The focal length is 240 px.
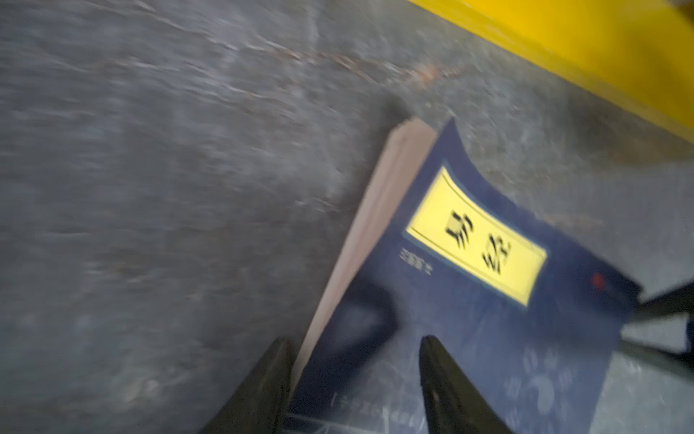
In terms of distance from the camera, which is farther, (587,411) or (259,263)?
(587,411)

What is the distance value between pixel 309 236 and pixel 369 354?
53 millimetres

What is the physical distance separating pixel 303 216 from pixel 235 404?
6.3cm

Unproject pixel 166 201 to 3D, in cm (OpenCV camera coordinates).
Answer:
(-6.6, -0.4, 8.7)

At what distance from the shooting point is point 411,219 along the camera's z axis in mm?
110

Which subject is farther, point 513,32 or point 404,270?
point 513,32

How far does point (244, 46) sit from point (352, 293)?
10.4 centimetres

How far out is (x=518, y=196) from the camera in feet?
0.51

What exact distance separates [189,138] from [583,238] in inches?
10.05

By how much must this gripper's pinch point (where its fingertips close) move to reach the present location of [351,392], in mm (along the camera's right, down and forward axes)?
(1, 17, 5)

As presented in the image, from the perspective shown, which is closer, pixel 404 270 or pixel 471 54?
pixel 404 270

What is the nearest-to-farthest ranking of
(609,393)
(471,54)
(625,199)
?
(471,54), (609,393), (625,199)

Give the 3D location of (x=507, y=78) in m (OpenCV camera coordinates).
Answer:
(0.101, -0.082, 0.158)

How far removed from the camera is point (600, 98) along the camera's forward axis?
199 mm

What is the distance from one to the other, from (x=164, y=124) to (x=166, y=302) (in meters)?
0.06

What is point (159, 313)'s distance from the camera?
0.09m

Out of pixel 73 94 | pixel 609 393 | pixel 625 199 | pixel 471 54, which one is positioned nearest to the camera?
pixel 73 94

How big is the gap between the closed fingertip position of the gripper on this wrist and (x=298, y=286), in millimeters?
32

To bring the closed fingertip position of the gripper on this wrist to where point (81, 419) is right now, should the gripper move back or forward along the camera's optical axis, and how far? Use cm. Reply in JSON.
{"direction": "back", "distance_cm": 1.8}

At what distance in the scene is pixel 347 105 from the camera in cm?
11.5

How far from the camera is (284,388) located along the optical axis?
0.282ft

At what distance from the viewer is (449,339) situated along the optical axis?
0.12 metres

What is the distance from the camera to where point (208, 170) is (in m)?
0.09

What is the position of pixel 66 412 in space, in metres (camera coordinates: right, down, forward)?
(-0.088, 0.057, 0.075)

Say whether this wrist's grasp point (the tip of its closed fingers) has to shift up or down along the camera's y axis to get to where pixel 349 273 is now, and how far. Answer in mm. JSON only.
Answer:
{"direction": "up", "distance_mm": 27}

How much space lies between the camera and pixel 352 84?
0.382ft
